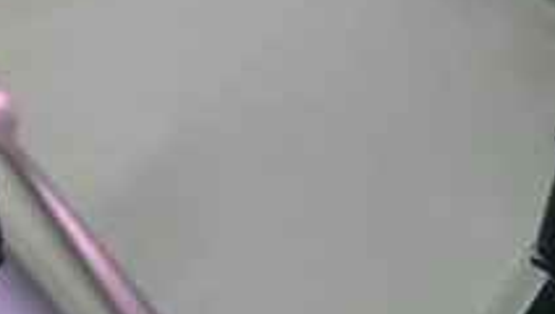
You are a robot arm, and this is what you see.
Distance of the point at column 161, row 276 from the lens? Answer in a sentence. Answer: Judging by eye, the point at column 161, row 276 is 204mm from the camera.
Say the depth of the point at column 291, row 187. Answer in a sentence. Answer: The range from the camera to the point at column 291, row 187 is 247mm.
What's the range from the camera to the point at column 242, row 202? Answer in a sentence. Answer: The point at column 242, row 202 lies at roughly 234mm from the camera.
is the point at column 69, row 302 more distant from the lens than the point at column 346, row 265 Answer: no
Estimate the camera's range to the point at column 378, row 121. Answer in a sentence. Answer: The camera sees the point at column 378, row 121 at a depth of 287mm.
